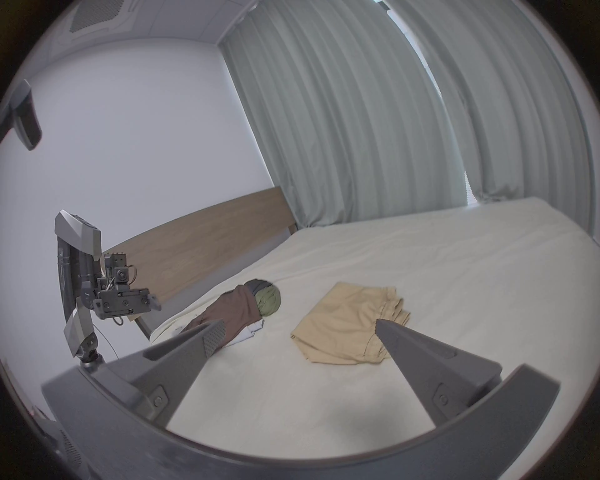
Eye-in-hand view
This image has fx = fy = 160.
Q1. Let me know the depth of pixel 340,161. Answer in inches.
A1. 45.4 in

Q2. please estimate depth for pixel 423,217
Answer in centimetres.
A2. 84.8 cm

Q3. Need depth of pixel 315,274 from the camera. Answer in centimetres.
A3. 70.6 cm

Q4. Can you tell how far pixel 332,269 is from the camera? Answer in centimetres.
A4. 69.6 cm

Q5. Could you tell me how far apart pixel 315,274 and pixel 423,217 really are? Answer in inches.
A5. 30.3 in

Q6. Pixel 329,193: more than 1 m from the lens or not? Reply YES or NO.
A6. YES

